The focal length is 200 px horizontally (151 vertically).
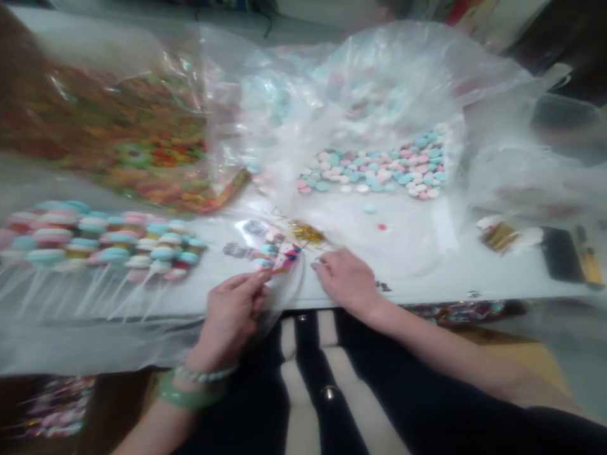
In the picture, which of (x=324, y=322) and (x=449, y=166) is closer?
(x=324, y=322)

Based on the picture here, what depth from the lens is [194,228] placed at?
405mm

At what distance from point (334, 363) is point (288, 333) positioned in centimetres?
10.5

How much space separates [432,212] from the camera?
1.432ft

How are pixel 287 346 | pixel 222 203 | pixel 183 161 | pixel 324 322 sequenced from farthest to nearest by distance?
pixel 183 161
pixel 222 203
pixel 324 322
pixel 287 346

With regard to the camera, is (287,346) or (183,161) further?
(183,161)

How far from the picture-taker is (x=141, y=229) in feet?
1.110

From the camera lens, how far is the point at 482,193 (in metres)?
0.402

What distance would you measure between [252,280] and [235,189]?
0.255 meters

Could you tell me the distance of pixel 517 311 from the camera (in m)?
0.576

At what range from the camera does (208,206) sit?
40.6cm

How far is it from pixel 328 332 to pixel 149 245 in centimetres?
32.1

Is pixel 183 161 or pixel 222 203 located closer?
pixel 222 203

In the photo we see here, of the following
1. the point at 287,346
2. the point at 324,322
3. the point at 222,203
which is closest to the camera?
the point at 287,346

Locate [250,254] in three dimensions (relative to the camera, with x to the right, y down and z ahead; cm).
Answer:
(-9.7, 6.8, 38.5)

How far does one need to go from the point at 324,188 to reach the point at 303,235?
0.151 m

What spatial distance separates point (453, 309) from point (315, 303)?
0.508 m

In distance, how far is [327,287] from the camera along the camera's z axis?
29.5cm

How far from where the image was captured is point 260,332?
294 millimetres

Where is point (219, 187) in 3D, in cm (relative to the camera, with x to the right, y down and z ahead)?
(-15.6, -10.0, 39.9)

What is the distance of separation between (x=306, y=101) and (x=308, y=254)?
1.278 feet

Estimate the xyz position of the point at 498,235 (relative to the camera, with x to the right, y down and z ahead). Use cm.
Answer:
(43.7, 2.4, 40.9)

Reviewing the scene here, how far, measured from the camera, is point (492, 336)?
60.8cm
